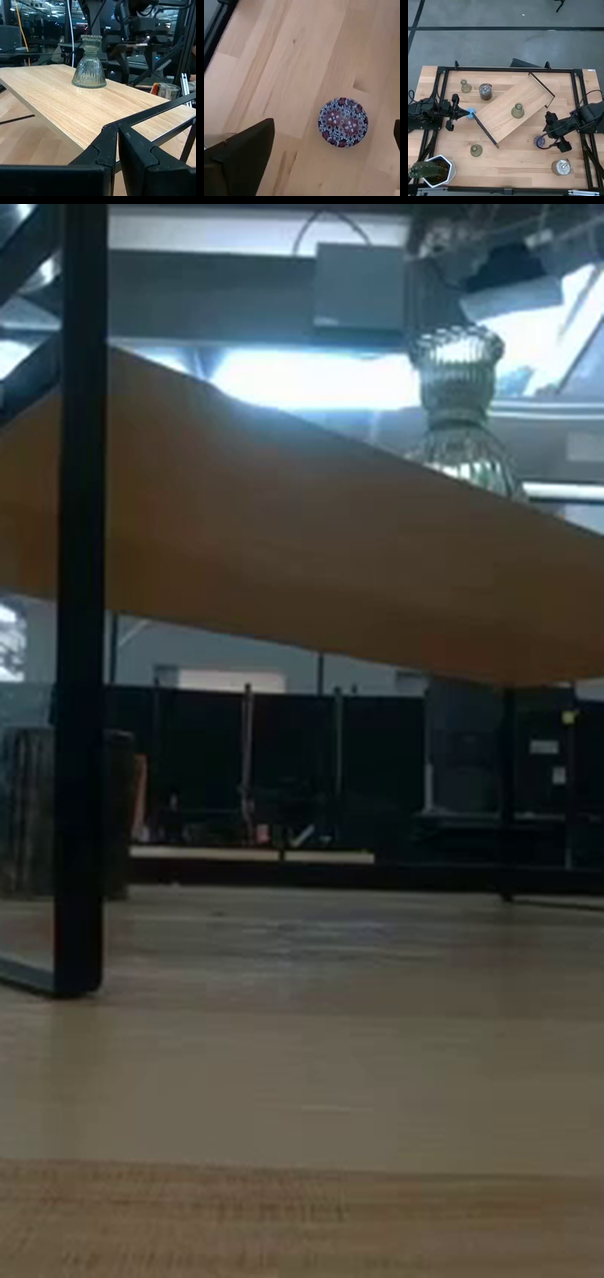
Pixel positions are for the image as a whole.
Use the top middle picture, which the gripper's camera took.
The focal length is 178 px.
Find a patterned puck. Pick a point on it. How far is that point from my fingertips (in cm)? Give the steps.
Where the fingertips would meet: pixel (337, 127), depth ≈ 10.9 cm
Patterned puck: pixel (342, 122), depth ≈ 21.6 cm
Forward = object depth − fingertip depth = 21.6 − 10.9 = 10.7 cm
Right of the fingertips ≈ 1.7 cm
Down from the fingertips ≈ 1.3 cm
Straight-line distance = √(forward² + right² + down²) = √(10.7² + 1.7² + 1.3²) = 10.9 cm
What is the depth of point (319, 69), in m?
0.275
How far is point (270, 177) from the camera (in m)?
0.249
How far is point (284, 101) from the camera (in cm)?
26.9
